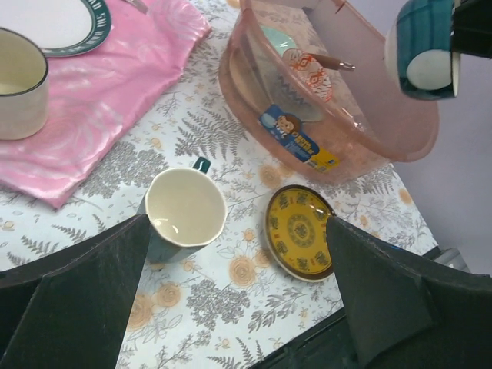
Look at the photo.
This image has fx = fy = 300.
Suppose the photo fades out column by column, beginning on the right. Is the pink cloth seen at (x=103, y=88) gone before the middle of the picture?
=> no
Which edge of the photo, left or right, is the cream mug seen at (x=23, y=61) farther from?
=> right
